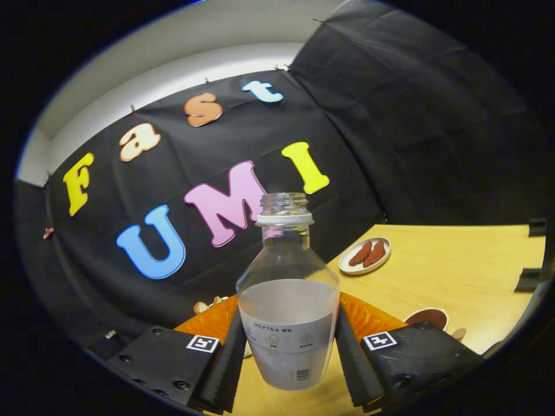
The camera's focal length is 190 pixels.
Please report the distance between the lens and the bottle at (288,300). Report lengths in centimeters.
8.7 centimeters from the camera.
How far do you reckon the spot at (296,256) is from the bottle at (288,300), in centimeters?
2.9 centimeters
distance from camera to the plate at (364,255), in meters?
0.611 meters, roughly.
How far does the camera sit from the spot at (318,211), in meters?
Its depth is about 0.907 meters.
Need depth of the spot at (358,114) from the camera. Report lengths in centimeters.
91.6 centimeters from the camera.
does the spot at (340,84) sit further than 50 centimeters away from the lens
yes
